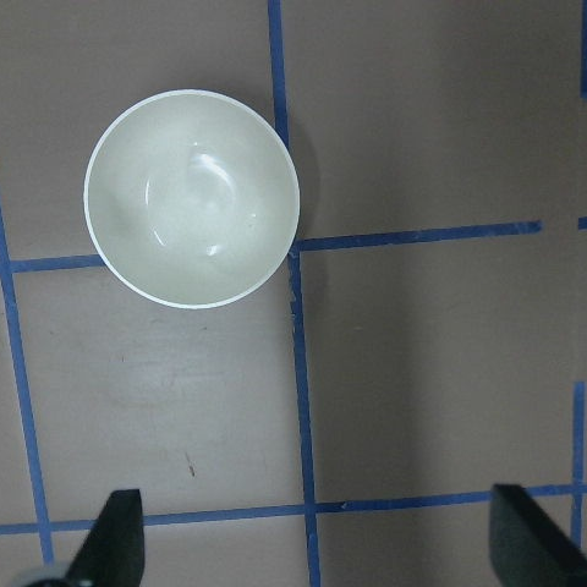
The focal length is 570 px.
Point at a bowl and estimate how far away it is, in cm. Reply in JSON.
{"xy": [190, 188], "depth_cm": 45.7}
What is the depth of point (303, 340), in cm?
48.4
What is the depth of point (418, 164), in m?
0.46
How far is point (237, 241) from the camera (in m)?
0.46
